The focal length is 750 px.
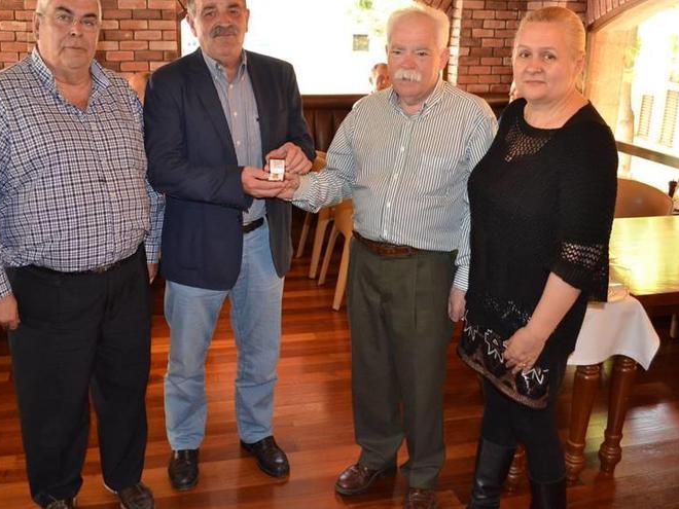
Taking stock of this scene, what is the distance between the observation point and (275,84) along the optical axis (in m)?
2.51

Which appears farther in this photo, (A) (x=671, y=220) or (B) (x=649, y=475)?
(A) (x=671, y=220)

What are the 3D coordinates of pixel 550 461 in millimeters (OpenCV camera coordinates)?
(615, 602, 2197)

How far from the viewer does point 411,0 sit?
6.68 m

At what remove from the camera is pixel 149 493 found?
8.32 ft

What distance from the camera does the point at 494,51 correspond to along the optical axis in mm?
6380

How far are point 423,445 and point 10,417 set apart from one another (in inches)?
70.6

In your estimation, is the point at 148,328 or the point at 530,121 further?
the point at 148,328

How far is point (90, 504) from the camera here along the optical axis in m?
2.56

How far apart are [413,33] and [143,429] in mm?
1542

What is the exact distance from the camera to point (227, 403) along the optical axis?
10.8ft

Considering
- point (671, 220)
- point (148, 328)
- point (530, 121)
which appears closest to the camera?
point (530, 121)

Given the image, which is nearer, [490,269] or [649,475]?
[490,269]

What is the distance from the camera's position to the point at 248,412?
9.22 feet

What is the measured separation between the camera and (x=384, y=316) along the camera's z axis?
7.90 ft

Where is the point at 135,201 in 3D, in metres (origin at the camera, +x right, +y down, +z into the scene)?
(-0.59, -0.15, 2.14)

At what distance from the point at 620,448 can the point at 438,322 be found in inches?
42.0

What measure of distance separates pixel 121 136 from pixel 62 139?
0.60ft

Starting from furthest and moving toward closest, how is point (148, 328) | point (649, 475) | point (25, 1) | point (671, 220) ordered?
point (25, 1), point (671, 220), point (649, 475), point (148, 328)

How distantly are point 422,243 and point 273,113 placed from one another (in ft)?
2.24

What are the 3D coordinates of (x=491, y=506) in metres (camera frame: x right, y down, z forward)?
(0.50, 0.83, 2.48)

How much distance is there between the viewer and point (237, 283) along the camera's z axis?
8.45 feet

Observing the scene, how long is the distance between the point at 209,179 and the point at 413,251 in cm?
66
